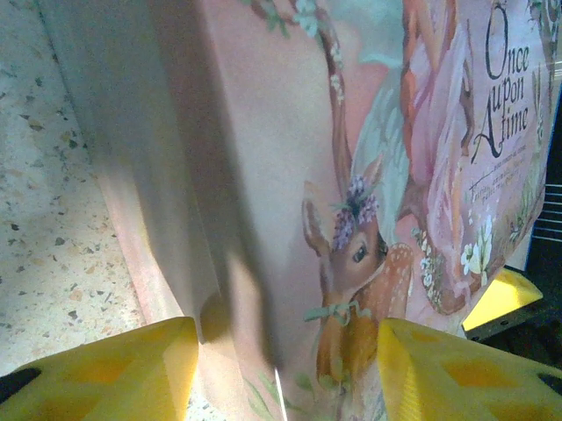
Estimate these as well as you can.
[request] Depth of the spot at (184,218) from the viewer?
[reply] approximately 7.1 cm
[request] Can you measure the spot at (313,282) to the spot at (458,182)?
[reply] approximately 7.6 cm
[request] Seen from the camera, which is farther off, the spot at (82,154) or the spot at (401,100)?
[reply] the spot at (82,154)
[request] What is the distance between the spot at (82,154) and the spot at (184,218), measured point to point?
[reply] approximately 6.4 cm
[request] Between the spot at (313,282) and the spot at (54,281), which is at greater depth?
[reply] the spot at (54,281)
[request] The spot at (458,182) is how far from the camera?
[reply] approximately 11.5 cm
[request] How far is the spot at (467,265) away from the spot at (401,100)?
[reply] approximately 8.4 cm
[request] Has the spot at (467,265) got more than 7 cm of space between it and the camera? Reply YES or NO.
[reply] YES
